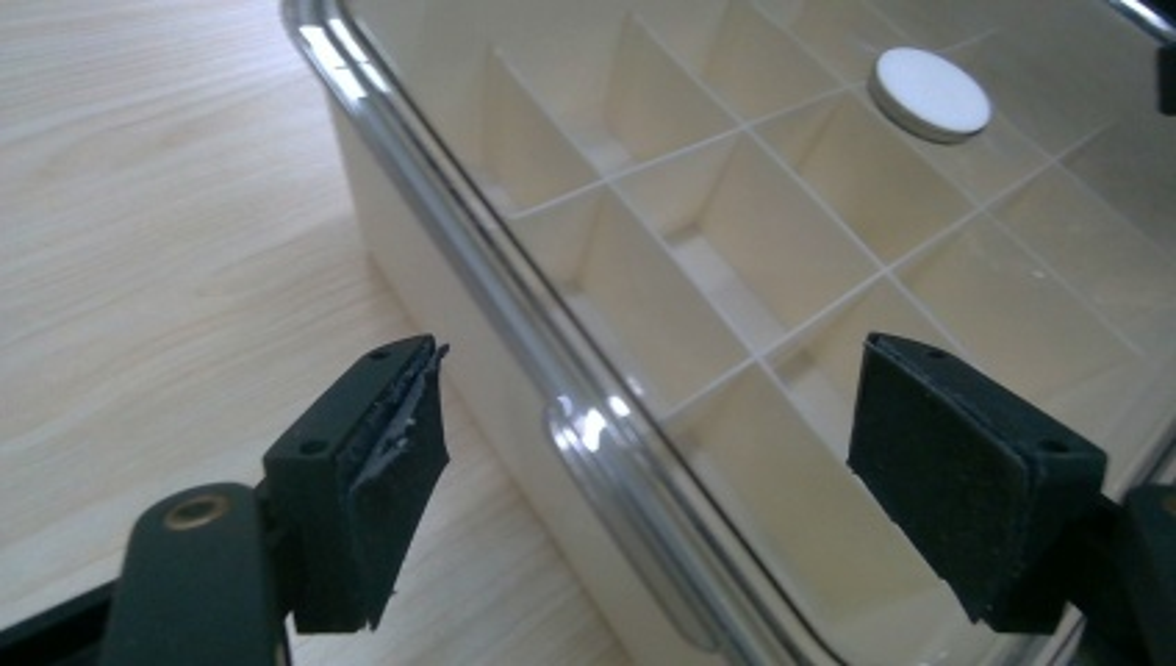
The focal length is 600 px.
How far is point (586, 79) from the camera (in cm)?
22.3
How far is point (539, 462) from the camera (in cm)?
13.9
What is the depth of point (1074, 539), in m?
0.06
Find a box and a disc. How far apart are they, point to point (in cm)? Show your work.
Box: pixel (777, 237), depth ≈ 20.1 cm
Disc: pixel (927, 92), depth ≈ 16.9 cm
Difference across the image ≈ 4.9 cm
Depth difference = 20.1 - 16.9 = 3.2 cm
Straight-line distance = √(difference across the image² + depth difference²) = √(4.9² + 3.2²) = 5.9 cm
